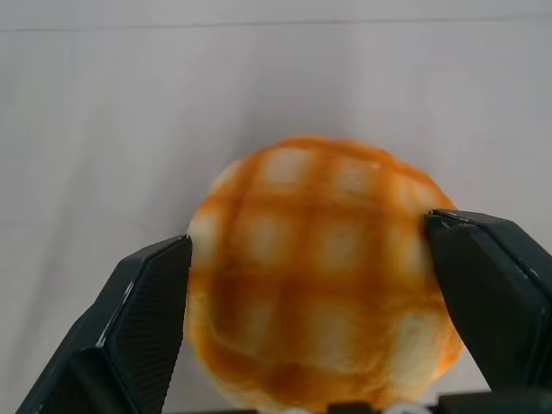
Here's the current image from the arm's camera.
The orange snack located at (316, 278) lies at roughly 8.7 cm from the camera.
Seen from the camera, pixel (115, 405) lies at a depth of 6.3 cm.
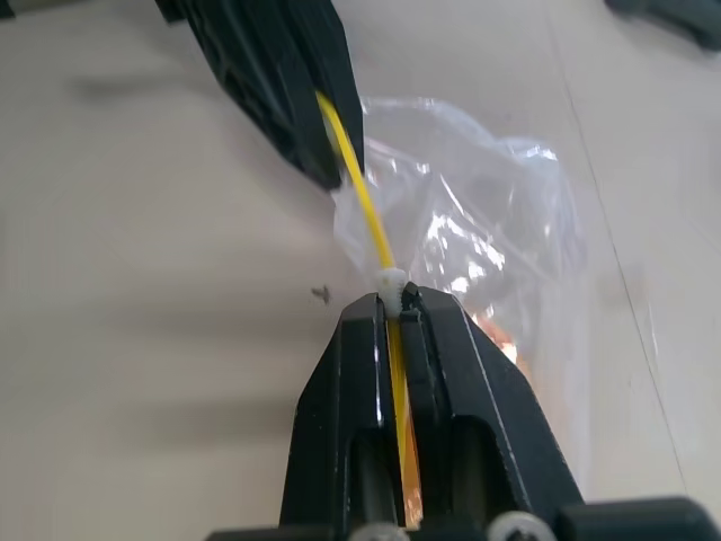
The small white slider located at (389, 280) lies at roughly 9.2 cm from the camera.
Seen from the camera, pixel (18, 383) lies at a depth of 11.3 cm.
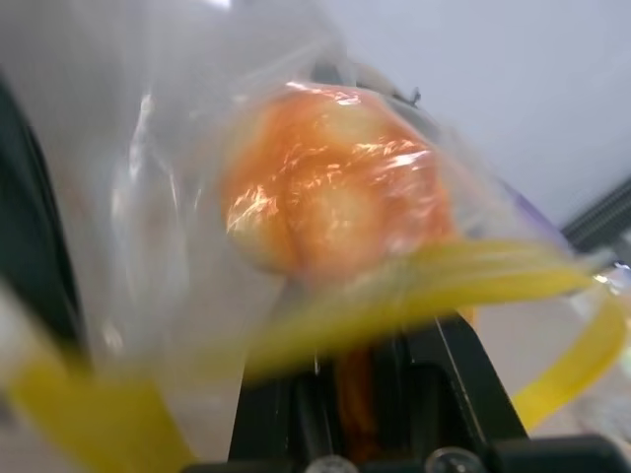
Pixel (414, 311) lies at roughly 7.6 cm from the camera.
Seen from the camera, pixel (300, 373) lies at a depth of 6.8 cm.
